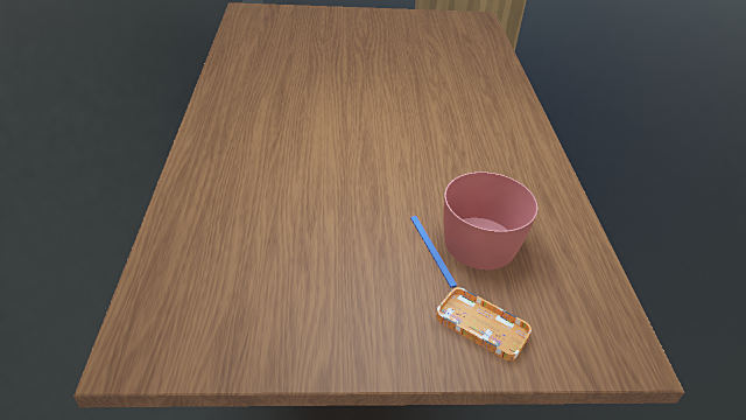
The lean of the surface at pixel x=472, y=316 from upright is 90 deg.
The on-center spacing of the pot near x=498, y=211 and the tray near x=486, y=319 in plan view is 7 inches.
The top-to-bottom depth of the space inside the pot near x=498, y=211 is 3 inches.
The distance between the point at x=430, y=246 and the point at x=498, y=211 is 5 inches.
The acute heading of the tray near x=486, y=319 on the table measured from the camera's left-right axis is 35 deg.
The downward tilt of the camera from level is 41 deg.
